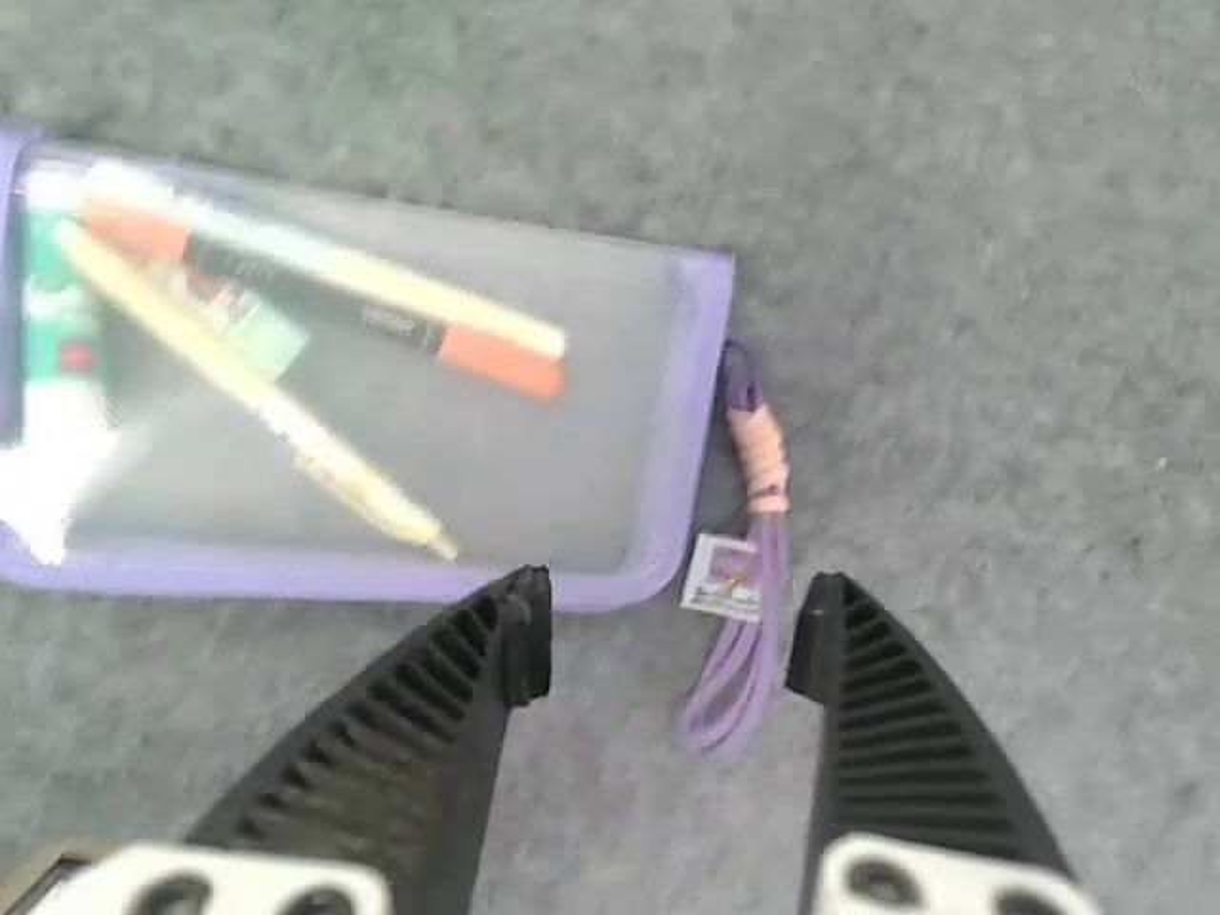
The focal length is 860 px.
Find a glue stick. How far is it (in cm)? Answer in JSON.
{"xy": [48, 365], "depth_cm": 25.7}
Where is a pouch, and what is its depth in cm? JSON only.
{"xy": [704, 365], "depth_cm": 31.4}
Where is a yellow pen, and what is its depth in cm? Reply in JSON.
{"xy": [250, 391], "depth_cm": 27.3}
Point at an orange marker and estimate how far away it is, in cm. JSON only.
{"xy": [326, 286], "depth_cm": 28.0}
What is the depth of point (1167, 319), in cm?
38.3
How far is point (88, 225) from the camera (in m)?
0.26
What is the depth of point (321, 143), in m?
0.28
